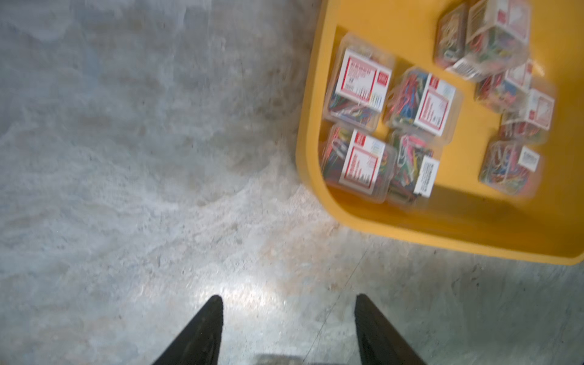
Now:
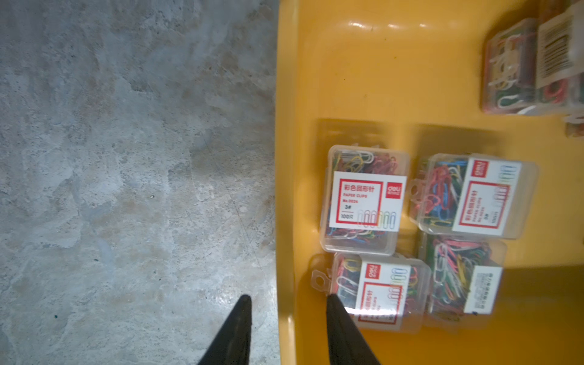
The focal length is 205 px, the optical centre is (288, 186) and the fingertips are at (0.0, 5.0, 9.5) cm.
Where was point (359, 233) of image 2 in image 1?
[353, 112]
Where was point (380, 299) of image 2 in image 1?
[362, 163]
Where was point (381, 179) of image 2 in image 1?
[376, 67]
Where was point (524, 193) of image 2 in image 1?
[454, 112]
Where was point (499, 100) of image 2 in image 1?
[445, 53]
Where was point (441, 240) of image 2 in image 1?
[405, 134]
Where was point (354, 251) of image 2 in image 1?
[348, 121]
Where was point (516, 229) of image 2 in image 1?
[449, 137]
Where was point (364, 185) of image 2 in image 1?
[364, 67]
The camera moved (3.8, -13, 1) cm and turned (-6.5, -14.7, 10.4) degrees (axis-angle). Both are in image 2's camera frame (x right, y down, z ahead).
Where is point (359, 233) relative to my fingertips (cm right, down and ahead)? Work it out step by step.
Match in image 1: (353, 112)
Lens distortion: small
Corrected for the turn = (353, 112) rotated by (6.5, 14.7, -10.4) degrees = (403, 55)
Disparity in y = 55 - 233 = -178 px
Pixels from centre = 55 - 186 = -131 px
Depth = (focal length * move down - pixels from centre * move ahead) / disparity = (205 * (-13) - (-131) * 1) / (-178) = (-2665 - (-131)) / (-178) = -2534 / (-178) = 14.2 cm
Right of the camera ~ 5.0 cm
Down from the camera ~ 3.1 cm
From the fingertips = (right, down, depth) - fingertips = (5.0, 3.1, 14.2) - (0.0, 5.0, 9.5) = (5.0, -1.9, 4.7) cm
If I closed now, would that point be between the fingertips? no
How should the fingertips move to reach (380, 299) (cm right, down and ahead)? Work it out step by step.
Match in image 1: (362, 163)
Lens distortion: small
Corrected for the turn = (362, 163) rotated by (6.5, 14.7, -10.4) degrees = (423, 113)
Disparity in y = 113 - 299 = -186 px
Pixels from centre = 113 - 186 = -73 px
Depth = (focal length * move down - pixels from centre * move ahead) / disparity = (205 * (-13) - (-73) * 1) / (-186) = (-2665 - (-73)) / (-186) = -2592 / (-186) = 13.9 cm
Right of the camera ~ 6.2 cm
Down from the camera ~ 7.2 cm
From the fingertips = (right, down, depth) - fingertips = (6.2, 7.2, 13.9) - (0.0, 5.0, 9.5) = (6.2, 2.2, 4.4) cm
If I closed now, would that point be between the fingertips? no
